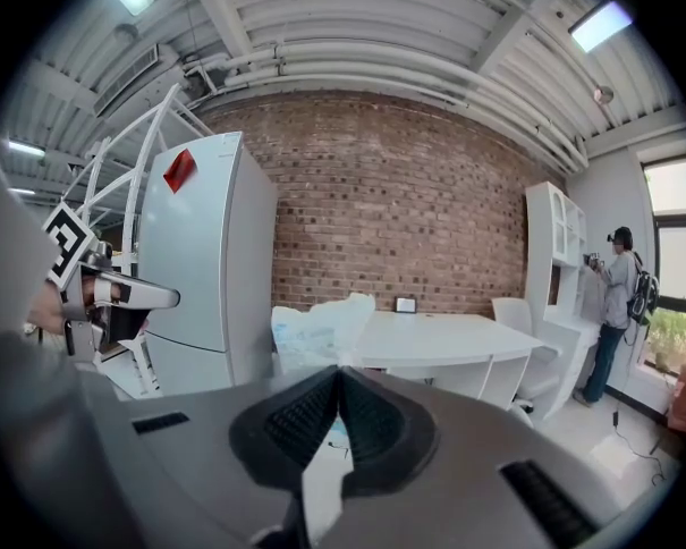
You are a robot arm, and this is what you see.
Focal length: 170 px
the desk at pixel (452, 337) camera range (metres) ... 0.73
the point at (354, 182) camera range (metres) ... 1.11
the point at (403, 242) camera range (metres) ... 1.14
the point at (411, 191) camera range (metres) ... 1.12
the point at (451, 313) camera range (metres) ... 1.18
the point at (238, 359) camera range (metres) ... 0.64
distance camera to the point at (263, 226) (metres) ... 0.87
the point at (370, 195) camera distance (metres) ... 1.12
